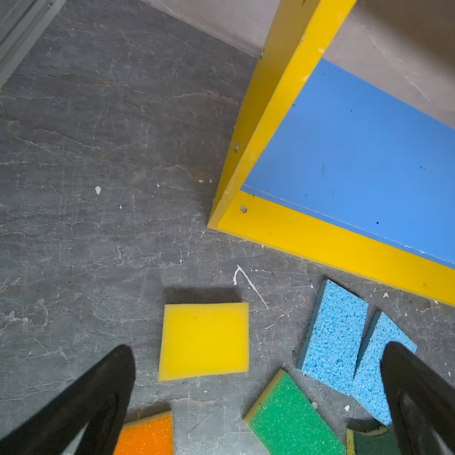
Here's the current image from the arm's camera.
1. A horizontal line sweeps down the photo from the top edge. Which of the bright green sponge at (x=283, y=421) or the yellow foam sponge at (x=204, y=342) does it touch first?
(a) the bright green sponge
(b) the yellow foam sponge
(b) the yellow foam sponge
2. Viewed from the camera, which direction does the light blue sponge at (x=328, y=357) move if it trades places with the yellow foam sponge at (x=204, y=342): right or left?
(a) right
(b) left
(b) left
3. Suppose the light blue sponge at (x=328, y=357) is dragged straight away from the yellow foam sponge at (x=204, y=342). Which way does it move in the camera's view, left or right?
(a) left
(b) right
(b) right
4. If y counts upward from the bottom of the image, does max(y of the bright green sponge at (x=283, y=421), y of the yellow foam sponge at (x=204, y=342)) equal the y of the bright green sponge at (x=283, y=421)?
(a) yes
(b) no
(b) no
